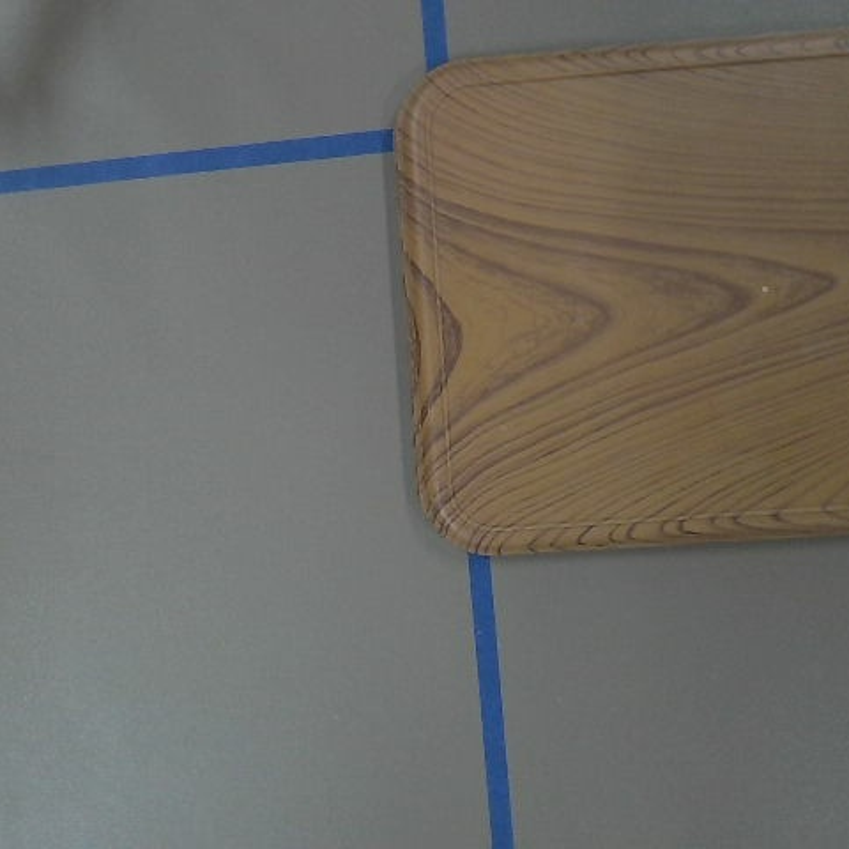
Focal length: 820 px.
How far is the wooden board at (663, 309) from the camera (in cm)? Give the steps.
Actual size ≈ 21.5 cm
Opposite edges: (647, 46), (679, 542)
Size in the image = √((679 - 647)² + (542 - 46)²) = 497 px
Distance from the camera = focal length · actual size / size in the image = 820 · 21.5 / 497 = 35.5 cm
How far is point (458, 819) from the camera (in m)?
0.385
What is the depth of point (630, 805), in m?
0.379
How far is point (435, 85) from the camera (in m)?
0.358
